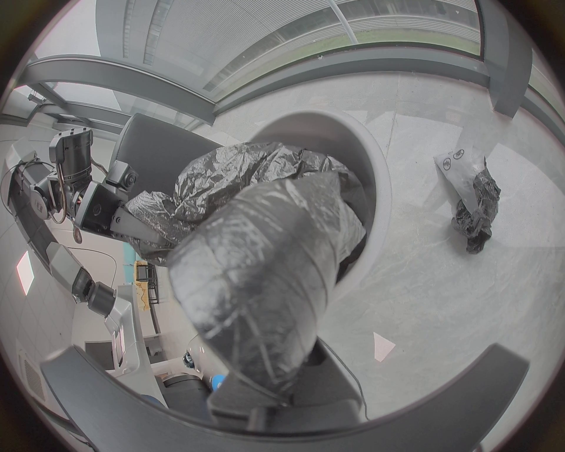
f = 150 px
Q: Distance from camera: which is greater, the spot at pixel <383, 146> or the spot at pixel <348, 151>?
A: The spot at pixel <383, 146>.
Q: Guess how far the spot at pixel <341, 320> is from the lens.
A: Approx. 31.1 centimeters.
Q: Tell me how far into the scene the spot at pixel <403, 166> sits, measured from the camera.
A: Approx. 25.0 centimeters.
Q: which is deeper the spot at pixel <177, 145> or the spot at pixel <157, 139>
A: The spot at pixel <177, 145>.
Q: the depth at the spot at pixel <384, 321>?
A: Approx. 25.3 centimeters.
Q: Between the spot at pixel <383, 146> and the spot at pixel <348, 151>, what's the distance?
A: Approx. 22.8 centimeters.
